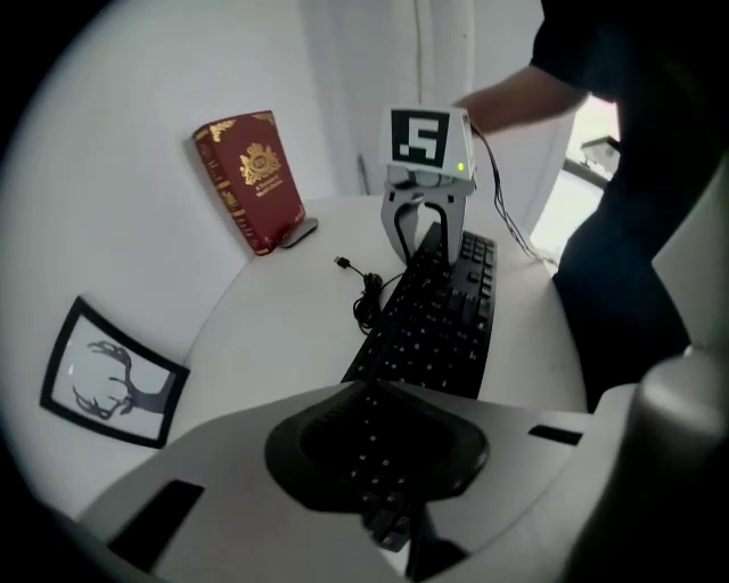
Which is nearer to us in this shot, pixel (425, 252) or pixel (354, 171)? Tell me briefly.
=> Pixel (425, 252) is closer.
Which is nearer to us in this shot, pixel (328, 341) or pixel (212, 278)? Tell me briefly.
=> Pixel (328, 341) is closer.
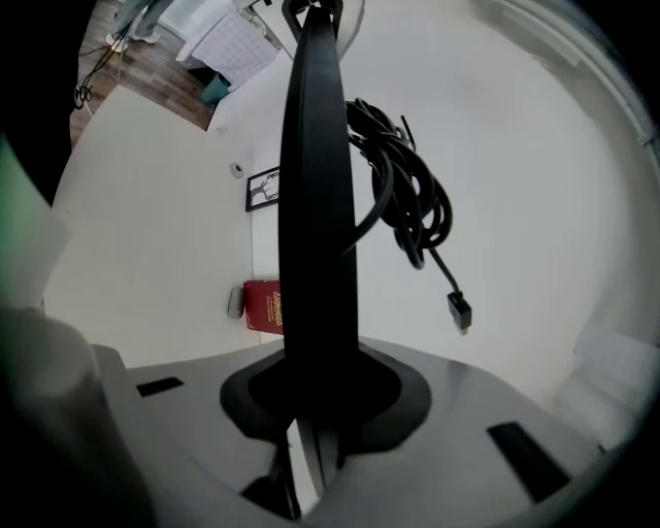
Which is nearer to us in this shot, pixel (262, 270) or pixel (365, 206)? Tell me briefly.
=> Pixel (365, 206) is closer.
Which is nearer to us in this shot, pixel (393, 332) or pixel (270, 186)? Tell me briefly.
=> Pixel (393, 332) is closer.
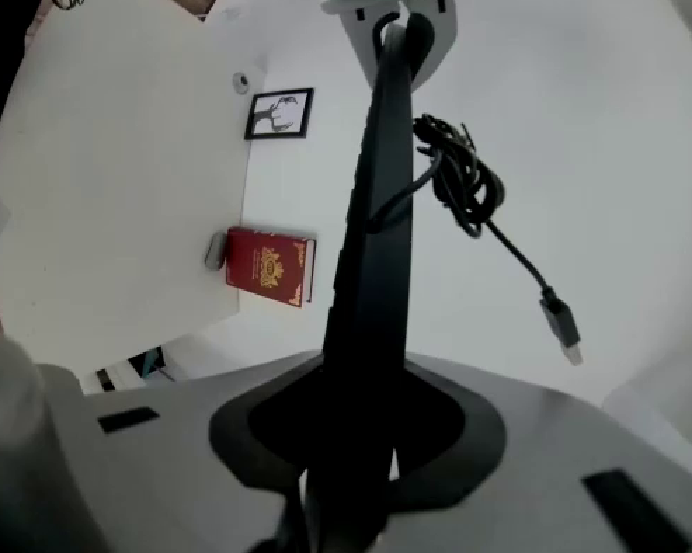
Which is nearer to us in this shot, pixel (518, 369) or pixel (550, 230)? Tell me briefly.
=> Pixel (550, 230) is closer.
Which is nearer to us in this shot, pixel (239, 362) or pixel (417, 338)? Tell me briefly.
=> Pixel (417, 338) is closer.
